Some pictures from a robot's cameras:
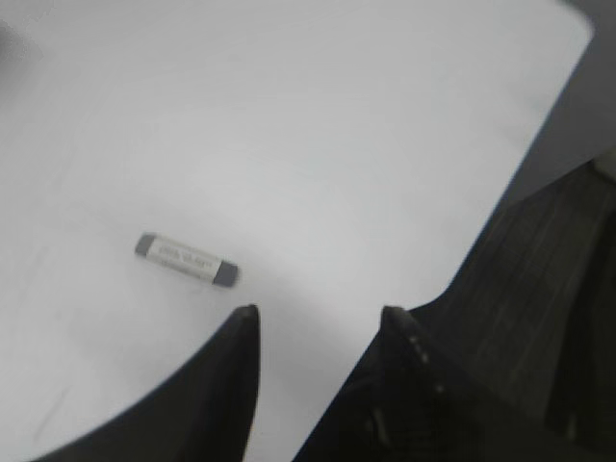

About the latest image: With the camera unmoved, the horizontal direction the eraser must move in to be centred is right.
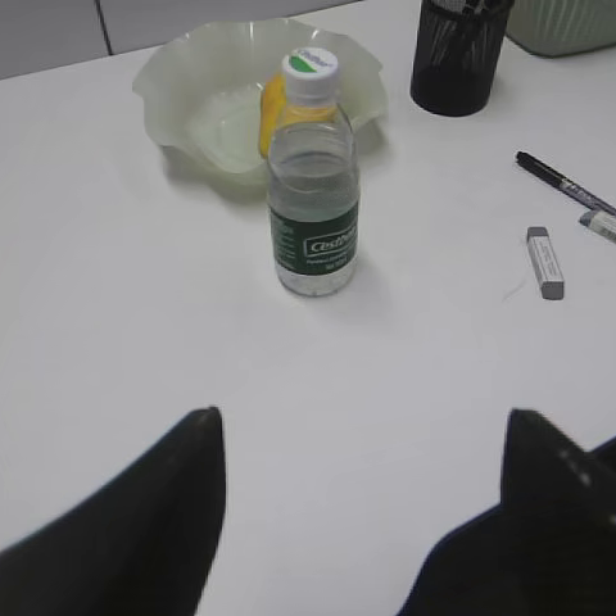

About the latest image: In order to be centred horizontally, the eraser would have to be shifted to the left.
